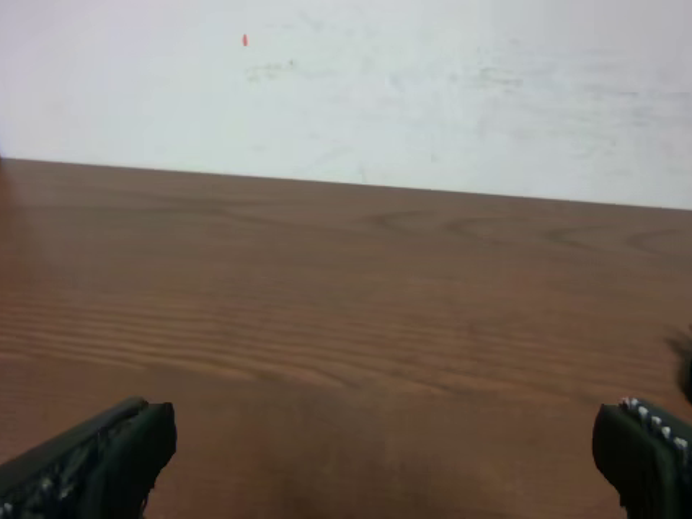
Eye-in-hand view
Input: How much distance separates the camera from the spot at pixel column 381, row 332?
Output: That's 368 mm.
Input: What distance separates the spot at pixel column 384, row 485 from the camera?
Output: That's 258 mm.
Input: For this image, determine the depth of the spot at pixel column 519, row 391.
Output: Roughly 314 mm from the viewpoint.
